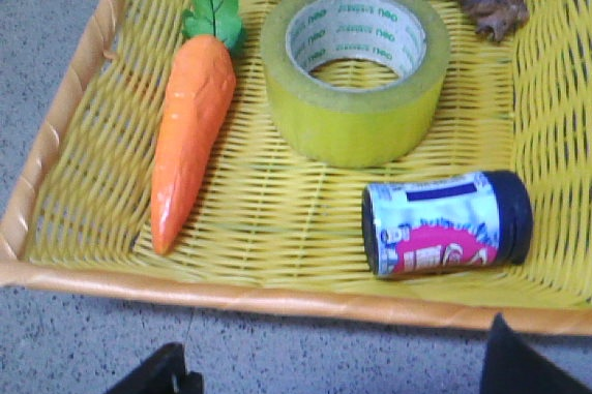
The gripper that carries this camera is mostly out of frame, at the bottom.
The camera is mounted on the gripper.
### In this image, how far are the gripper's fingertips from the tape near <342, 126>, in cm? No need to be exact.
approx 19 cm

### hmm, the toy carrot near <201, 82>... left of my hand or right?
My answer: left.

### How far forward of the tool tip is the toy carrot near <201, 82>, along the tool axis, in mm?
224 mm forward.

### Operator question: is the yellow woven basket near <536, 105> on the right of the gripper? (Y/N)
Y

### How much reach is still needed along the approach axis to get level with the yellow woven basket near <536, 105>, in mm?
Looks like 222 mm.

